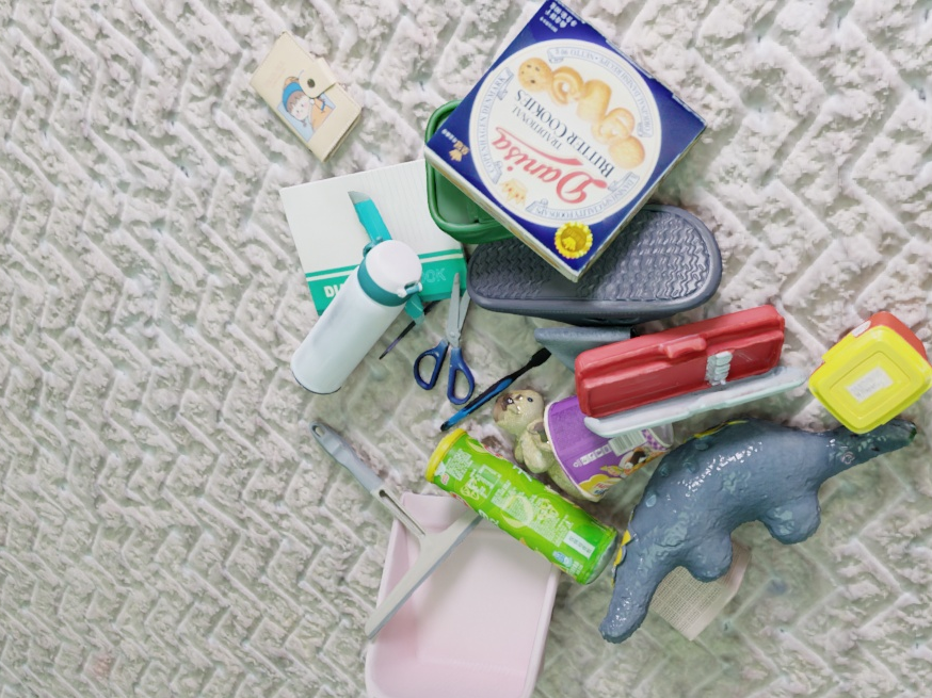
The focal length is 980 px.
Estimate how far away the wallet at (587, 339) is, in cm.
96.8
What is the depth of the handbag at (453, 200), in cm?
93.5
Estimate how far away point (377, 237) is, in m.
1.032
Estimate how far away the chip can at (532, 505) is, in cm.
107.4
